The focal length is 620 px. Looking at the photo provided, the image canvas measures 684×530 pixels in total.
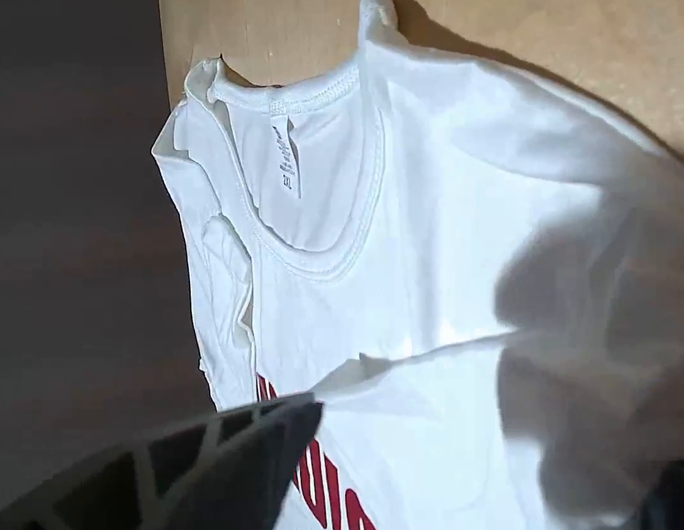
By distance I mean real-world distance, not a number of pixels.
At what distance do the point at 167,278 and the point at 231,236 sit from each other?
753 mm

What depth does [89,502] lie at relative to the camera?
0.271ft

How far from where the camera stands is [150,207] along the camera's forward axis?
3.417ft

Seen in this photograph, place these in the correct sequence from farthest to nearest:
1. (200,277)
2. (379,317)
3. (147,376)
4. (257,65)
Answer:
(147,376), (200,277), (257,65), (379,317)

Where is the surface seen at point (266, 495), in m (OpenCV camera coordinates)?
(-0.013, 0.038, 0.104)

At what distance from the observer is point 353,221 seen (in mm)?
204

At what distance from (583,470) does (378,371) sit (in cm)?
12.4

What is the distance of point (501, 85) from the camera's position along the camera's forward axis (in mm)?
114

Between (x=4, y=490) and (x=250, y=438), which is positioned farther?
(x=4, y=490)

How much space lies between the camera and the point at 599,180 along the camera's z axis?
0.316 feet

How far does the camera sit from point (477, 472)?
15.4cm

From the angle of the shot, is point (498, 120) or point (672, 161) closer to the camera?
point (672, 161)

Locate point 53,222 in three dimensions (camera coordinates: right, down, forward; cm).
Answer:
(-44.7, -6.4, 99.4)

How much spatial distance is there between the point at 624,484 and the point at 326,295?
0.168 metres

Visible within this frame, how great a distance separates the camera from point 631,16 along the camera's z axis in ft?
0.291

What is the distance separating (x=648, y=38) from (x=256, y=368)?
0.337 metres

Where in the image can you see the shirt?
(466, 312)

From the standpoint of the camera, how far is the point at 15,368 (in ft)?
3.386
